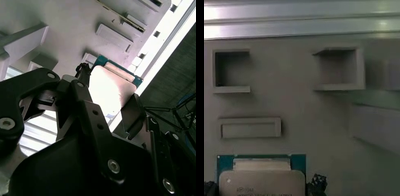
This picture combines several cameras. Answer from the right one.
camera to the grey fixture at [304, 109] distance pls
Approximately 29.1 centimetres.
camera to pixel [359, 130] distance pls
Approximately 28.4 centimetres.
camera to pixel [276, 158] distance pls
Approximately 16.9 centimetres.
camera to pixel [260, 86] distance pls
Approximately 28.2 centimetres.
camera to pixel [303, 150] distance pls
Approximately 29.3 centimetres.
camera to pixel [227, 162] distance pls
Approximately 15.3 centimetres.
